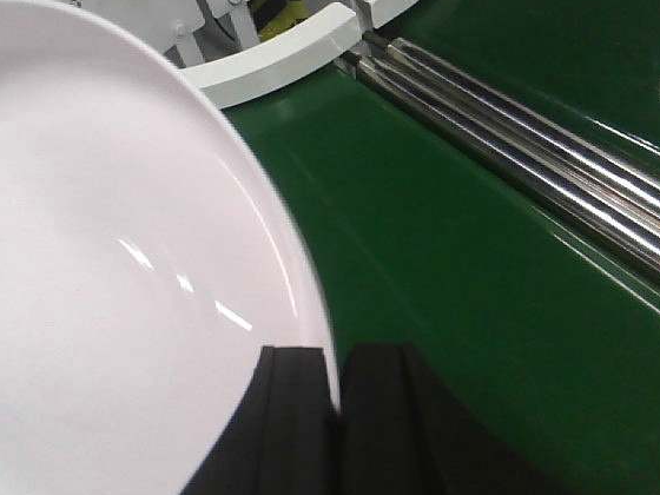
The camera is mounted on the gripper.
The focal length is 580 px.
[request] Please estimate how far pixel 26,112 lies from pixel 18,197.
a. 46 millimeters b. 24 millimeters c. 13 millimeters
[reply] b
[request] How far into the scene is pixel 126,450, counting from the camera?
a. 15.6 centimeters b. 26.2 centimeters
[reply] a
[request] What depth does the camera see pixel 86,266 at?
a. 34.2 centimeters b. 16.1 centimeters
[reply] b
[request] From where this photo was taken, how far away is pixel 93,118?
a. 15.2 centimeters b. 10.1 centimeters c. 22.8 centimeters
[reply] a
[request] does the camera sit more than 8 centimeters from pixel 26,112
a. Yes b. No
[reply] a
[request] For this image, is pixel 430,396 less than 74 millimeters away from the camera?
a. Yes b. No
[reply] b
